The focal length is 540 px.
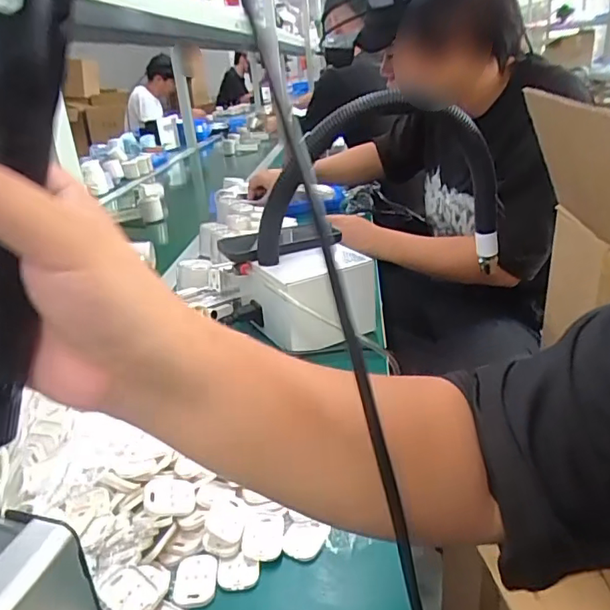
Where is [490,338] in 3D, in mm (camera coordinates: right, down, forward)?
(335, 61, 965)

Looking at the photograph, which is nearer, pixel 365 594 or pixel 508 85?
pixel 365 594

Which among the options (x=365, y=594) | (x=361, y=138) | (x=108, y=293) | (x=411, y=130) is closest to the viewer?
(x=108, y=293)

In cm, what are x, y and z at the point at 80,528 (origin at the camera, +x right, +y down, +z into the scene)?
(-17.2, 17.1, 41.1)

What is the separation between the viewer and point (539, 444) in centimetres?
27.3

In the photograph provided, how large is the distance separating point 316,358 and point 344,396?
1.211 feet

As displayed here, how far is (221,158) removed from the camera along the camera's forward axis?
217.3cm

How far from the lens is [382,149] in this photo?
1068 millimetres

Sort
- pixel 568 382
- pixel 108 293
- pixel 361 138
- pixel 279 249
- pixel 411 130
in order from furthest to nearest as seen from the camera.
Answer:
1. pixel 361 138
2. pixel 411 130
3. pixel 279 249
4. pixel 568 382
5. pixel 108 293

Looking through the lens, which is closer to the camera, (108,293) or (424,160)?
(108,293)

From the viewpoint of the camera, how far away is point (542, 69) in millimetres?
839

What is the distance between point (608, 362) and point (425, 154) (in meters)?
0.93

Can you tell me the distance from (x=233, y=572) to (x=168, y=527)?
0.06 metres

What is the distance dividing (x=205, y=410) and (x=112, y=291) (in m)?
0.07

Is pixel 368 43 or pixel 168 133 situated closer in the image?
pixel 368 43

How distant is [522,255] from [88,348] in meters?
0.75

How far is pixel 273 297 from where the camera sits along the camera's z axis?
2.130 feet

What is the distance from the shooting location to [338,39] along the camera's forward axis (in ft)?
2.66

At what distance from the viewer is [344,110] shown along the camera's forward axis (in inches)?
23.59

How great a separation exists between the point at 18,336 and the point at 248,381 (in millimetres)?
97

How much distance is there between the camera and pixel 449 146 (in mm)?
995

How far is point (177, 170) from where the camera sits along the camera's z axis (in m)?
2.24

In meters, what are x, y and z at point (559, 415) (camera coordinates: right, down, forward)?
(0.125, 0.054, 0.263)
